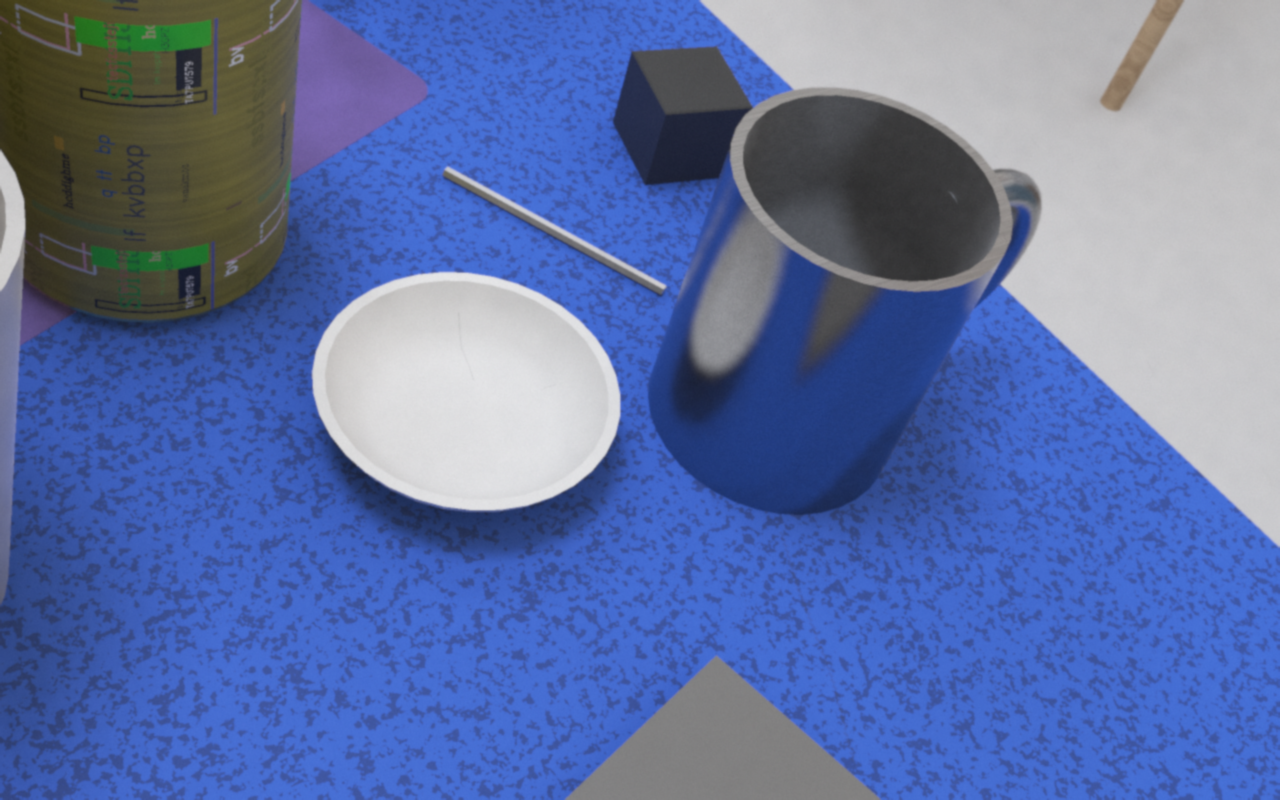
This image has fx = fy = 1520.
Are the camera and the mug near (808, 334) less than 20 centimeters apart? Return a boolean.
False

Depth check: which is nearer the camera, the spot at pixel (472, 394) or the spot at pixel (18, 715)?
The spot at pixel (18, 715), it seems.

Estimate the distance between the camera and the spot at pixel (768, 682). (Unit: centimeters)
That's 36.4 centimeters.

What depth does the camera see the spot at pixel (19, 586) at? (Unit: centimeters)
That's 33.7 centimeters.

Distance between the mug near (808, 334) and the bowl near (466, 391) please
(Unit: centimeters)
Looks like 9.7 centimeters.

Distance from camera: which is greater, the block near (679, 113) or the spot at pixel (953, 209)?
It would be the block near (679, 113).

need distance the spot at pixel (254, 157) to the block near (679, 113)
(Unit: centimeters)
About 13.6 centimeters, straight-line.

Range to the bowl near (466, 391)? (Unit: centimeters)
The depth is 39.6 centimeters.

